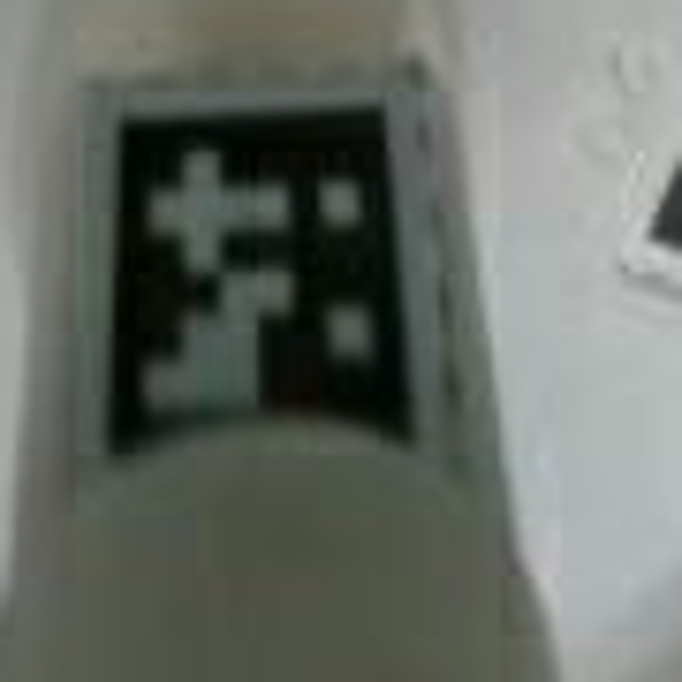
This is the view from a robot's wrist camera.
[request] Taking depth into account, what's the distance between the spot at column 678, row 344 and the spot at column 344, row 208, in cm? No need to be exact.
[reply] I get 9 cm.
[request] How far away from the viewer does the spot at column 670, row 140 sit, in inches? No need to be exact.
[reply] It's roughly 6 in from the lens.
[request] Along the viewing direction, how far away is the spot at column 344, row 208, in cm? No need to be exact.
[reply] Its depth is about 8 cm.
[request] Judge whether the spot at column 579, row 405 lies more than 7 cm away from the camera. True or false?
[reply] True
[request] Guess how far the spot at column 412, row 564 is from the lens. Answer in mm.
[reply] 76 mm, roughly.
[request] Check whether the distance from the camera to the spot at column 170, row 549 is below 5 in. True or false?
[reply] True
